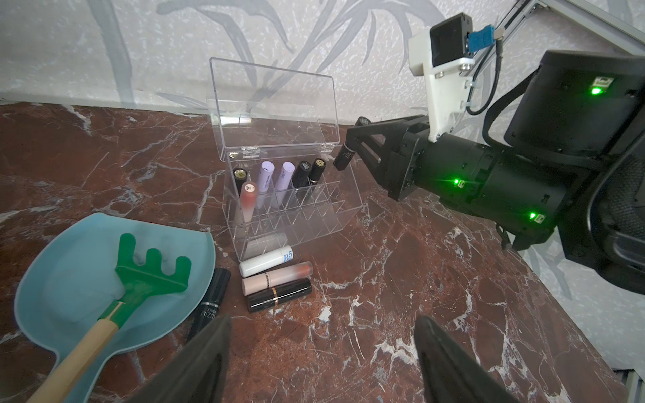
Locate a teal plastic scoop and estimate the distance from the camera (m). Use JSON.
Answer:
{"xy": [63, 258], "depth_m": 0.224}

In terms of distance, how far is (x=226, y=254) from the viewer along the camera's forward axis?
293 millimetres

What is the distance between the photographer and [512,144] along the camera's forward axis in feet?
0.570

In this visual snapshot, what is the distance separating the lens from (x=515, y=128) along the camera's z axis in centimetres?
17.1

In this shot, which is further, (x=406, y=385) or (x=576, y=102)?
(x=406, y=385)

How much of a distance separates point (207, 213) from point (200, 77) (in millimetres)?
247

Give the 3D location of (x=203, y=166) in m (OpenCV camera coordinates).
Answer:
(-0.183, -0.050, 0.352)

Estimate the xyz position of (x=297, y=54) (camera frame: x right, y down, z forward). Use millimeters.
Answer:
(-46, -270, 446)

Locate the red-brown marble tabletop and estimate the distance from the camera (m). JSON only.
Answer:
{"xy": [384, 279], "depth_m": 0.367}

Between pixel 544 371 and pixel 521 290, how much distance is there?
5.69 inches

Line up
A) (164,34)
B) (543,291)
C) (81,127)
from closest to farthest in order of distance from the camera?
1. (81,127)
2. (164,34)
3. (543,291)

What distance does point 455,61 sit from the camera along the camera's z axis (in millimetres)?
187

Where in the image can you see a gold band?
(275, 295)

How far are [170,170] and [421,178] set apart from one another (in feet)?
1.096

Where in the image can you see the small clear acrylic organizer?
(296, 222)

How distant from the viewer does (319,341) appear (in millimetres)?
278

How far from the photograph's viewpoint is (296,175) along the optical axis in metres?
0.331

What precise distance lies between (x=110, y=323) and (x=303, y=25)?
47.6 cm

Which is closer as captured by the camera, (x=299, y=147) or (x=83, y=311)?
(x=83, y=311)

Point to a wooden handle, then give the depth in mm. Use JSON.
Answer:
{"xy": [83, 354], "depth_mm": 170}

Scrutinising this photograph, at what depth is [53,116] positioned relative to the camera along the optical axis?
0.998ft

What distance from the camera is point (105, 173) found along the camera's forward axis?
0.289 meters
